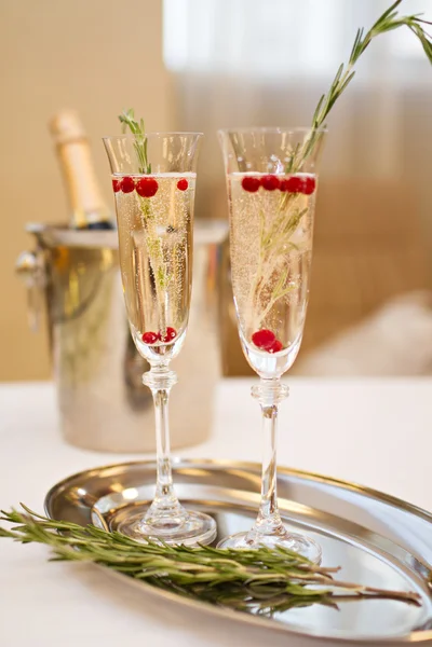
**Question:** Could you figure out which of the silver ice bucket seen at (110,345) and the sparkling wine seen at (271,265) is farther away?
**Answer:** the silver ice bucket

**Question:** How far does the second champagne flute seen at (271,284) extend at its longest? [cm]
**Answer:** roughly 23.3 cm

**Question:** What's the real length of the glass stem seen at (162,444), longest dimension? [cm]
**Answer:** roughly 9.5 cm

**Question:** What's the span of the sparkling wine seen at (271,265) along its longest direction? [cm]
**Answer:** roughly 11.0 cm

**Question:** Estimate the physical length of the rosemary sprig in glass seen at (147,209) from the picture. [cm]
**Answer:** roughly 12.7 cm

**Question:** Find the true width of the sparkling wine seen at (271,265). [cm]
**Answer:** roughly 4.3 cm

**Question:** need distance the second champagne flute seen at (271,284) to the sparkling wine seen at (271,265)
[cm]
**Answer:** roughly 1.1 cm

**Question:** Width across the silver ice bucket seen at (110,345), please. [cm]
**Answer:** roughly 17.9 cm

